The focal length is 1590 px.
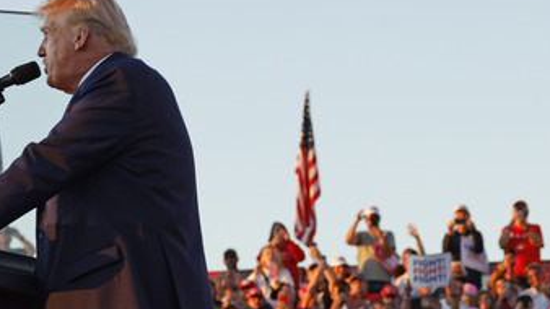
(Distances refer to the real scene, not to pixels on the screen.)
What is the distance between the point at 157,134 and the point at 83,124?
20 centimetres

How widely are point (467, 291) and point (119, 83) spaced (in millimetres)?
12004

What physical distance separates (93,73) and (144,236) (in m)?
0.46

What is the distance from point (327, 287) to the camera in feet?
53.3

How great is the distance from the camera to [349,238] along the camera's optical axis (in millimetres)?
18410

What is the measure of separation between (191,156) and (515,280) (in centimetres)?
1253

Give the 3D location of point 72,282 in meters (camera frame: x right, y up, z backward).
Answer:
(-0.51, -0.32, -4.07)

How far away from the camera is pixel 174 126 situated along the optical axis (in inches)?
165

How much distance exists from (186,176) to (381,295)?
1194 centimetres

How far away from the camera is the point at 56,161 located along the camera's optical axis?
4.04m

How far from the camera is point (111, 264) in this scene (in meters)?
4.04

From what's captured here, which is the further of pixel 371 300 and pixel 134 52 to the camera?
pixel 371 300

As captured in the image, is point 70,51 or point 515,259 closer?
point 70,51

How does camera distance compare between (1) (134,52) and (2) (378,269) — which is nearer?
(1) (134,52)

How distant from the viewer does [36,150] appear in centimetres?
406

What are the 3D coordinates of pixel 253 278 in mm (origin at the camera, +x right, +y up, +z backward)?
(-239, -1352, -17283)

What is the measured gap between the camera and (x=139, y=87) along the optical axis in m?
4.13

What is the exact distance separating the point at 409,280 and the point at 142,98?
41.5 ft

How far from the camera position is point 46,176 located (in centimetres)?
403

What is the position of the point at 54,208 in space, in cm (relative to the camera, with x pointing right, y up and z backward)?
(-57, -14, -420)

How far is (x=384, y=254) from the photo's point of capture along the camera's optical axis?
59.8ft
